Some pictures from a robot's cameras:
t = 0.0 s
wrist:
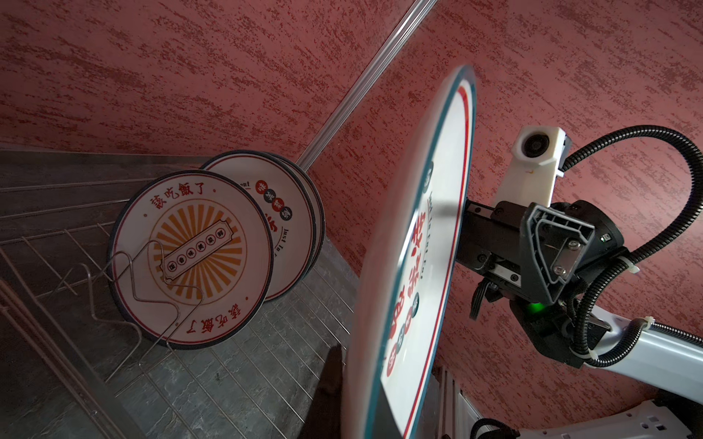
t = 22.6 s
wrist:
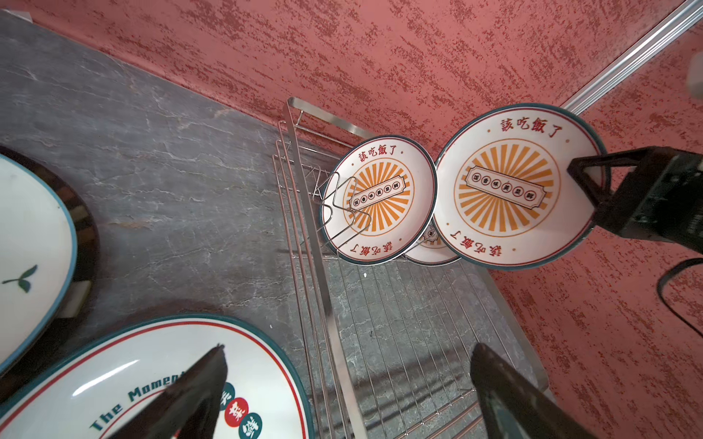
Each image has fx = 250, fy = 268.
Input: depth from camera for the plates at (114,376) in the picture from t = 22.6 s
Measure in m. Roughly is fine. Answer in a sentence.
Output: That's 0.17 meters.
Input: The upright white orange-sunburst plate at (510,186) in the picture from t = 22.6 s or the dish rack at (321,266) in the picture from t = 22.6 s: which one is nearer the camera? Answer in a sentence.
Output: It's the dish rack.
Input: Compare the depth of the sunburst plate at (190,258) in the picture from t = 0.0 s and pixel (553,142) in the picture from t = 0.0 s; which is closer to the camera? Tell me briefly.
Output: Pixel (553,142) in the picture from t = 0.0 s, it seems.
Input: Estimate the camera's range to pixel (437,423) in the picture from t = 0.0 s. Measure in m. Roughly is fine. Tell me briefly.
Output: Roughly 0.53 meters.
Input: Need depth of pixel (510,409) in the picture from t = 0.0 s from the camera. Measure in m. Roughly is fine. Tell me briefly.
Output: Approximately 0.66 meters.
